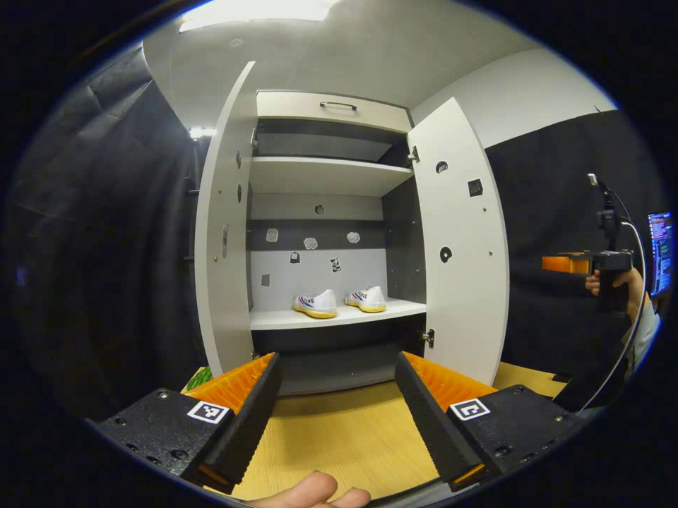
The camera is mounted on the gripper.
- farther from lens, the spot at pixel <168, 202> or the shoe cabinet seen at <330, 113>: spot at pixel <168, 202>
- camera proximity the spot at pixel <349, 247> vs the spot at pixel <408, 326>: spot at pixel <408, 326>
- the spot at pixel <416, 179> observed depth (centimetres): 60
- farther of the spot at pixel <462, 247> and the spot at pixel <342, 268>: spot at pixel <342, 268>
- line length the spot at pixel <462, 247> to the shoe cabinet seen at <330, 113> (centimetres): 55
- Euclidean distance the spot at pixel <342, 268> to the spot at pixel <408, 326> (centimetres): 32
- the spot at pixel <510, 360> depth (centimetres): 69
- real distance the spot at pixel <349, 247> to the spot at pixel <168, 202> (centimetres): 81
